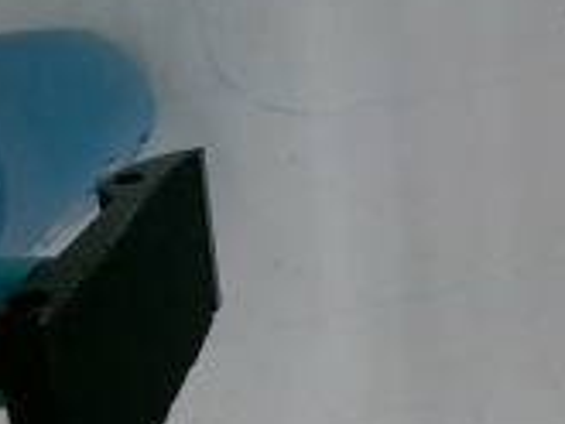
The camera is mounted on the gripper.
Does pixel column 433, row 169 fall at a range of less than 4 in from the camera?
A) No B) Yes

A

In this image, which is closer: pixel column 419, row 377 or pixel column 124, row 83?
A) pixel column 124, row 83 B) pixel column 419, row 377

A

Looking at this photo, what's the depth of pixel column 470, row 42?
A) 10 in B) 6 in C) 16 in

A

